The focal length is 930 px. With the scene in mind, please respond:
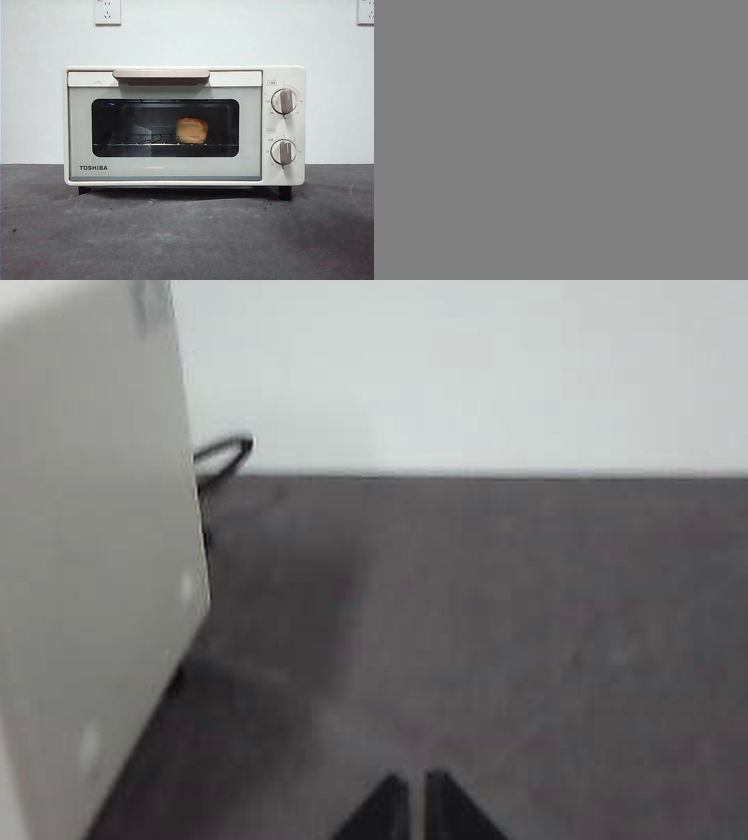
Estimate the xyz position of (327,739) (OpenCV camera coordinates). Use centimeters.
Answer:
(-2.1, 8.0, 41.7)

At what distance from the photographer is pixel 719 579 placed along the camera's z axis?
55.6 centimetres

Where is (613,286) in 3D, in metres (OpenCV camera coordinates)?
(0.171, -0.195, 0.668)

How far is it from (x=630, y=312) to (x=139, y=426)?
43.3 centimetres

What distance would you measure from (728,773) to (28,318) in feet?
1.034

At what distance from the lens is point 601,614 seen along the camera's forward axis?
51.9 centimetres

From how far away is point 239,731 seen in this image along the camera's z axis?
0.425 metres

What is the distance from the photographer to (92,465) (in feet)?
1.036

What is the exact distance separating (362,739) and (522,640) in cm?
12.2

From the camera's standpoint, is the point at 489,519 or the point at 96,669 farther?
the point at 489,519

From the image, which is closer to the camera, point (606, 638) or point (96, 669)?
point (96, 669)

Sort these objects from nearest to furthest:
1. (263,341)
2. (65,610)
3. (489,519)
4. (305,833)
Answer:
1. (65,610)
2. (305,833)
3. (489,519)
4. (263,341)

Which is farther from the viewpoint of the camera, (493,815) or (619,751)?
(619,751)

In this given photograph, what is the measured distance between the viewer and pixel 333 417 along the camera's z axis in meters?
0.726

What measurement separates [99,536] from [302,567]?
266 mm

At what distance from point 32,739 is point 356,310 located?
0.483m

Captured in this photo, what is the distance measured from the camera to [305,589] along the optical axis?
555mm

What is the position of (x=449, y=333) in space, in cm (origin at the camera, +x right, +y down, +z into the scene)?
(5.6, -16.7, 69.1)

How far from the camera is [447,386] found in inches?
27.88

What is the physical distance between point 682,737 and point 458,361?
37.5 centimetres

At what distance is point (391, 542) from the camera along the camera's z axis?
2.020ft

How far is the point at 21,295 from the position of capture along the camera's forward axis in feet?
0.898

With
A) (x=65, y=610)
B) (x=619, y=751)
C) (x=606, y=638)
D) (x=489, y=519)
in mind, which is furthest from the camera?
(x=489, y=519)
